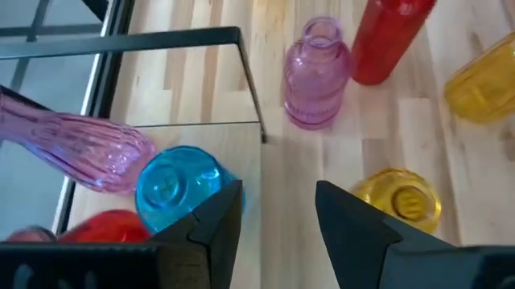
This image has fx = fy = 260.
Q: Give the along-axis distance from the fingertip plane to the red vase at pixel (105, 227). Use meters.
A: Along the gripper's pointing direction, the red vase at pixel (105, 227) lies ahead of the fingertips by 0.071m.
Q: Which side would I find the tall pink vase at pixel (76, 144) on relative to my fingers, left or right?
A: Relative to my fingers, the tall pink vase at pixel (76, 144) is on my left.
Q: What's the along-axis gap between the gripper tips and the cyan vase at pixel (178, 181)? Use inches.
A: Along the tool axis, the cyan vase at pixel (178, 181) sits beyond the tool tip by 1.6in.
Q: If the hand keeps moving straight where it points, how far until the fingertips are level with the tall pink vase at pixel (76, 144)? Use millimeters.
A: The remaining forward travel before the fingers are even with the tall pink vase at pixel (76, 144) is 82mm.
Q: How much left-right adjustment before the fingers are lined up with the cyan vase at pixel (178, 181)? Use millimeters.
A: In the left-right direction, the cyan vase at pixel (178, 181) is displaced from the claw by 58mm to the left.
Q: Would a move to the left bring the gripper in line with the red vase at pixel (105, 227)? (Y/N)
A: Y
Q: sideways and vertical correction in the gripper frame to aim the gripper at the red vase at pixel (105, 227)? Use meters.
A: The sideways and vertical offset from the gripper's axis to the red vase at pixel (105, 227) is 0.130m to the left and 0.073m down.
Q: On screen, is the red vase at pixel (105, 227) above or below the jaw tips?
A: In the image, the red vase at pixel (105, 227) is below the jaw tips.
